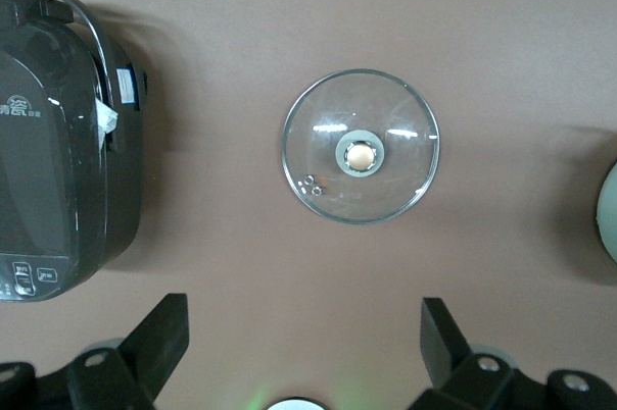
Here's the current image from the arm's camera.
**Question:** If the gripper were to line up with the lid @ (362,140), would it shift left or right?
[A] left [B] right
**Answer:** B

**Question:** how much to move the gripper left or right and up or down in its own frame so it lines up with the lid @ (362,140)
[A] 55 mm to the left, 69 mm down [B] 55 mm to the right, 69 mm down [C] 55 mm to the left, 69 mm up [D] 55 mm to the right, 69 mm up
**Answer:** D

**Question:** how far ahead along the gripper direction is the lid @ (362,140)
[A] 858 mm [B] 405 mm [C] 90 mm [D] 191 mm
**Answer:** B

